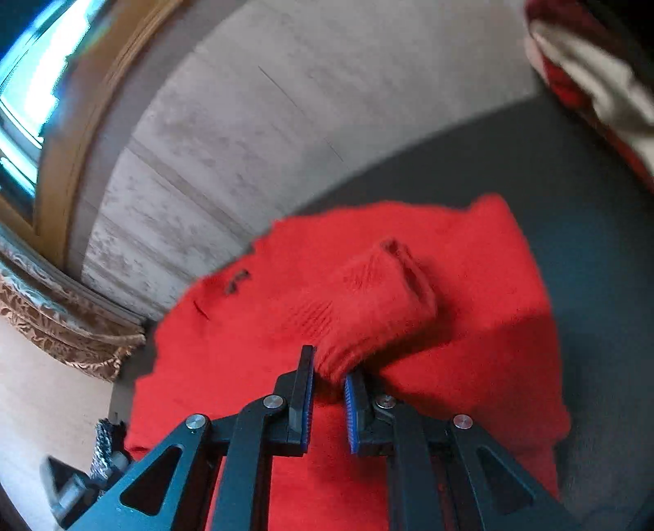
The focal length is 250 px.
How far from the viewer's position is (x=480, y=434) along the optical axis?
60 millimetres

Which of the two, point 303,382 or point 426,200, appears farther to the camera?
point 426,200

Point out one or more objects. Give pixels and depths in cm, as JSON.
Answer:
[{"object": "red sweater", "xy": [470, 286], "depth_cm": 13.6}]

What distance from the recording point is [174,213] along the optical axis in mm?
314

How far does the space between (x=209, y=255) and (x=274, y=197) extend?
164mm

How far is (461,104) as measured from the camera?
0.616ft

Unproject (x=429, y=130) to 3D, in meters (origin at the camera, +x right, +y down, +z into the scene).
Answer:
(0.115, -0.169, 0.222)

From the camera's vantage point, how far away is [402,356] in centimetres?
12.0

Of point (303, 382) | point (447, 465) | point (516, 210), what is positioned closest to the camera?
point (447, 465)

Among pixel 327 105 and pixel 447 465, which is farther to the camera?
pixel 327 105

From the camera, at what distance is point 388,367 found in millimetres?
118

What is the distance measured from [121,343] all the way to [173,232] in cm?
38.6

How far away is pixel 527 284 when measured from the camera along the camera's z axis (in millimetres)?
116

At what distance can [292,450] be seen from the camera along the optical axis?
6.9cm

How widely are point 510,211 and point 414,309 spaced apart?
0.116m

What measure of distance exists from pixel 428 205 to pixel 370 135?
4.20 inches

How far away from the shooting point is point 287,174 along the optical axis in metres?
0.271

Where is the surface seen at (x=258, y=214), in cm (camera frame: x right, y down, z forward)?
(-8.9, -9.2, 31.7)
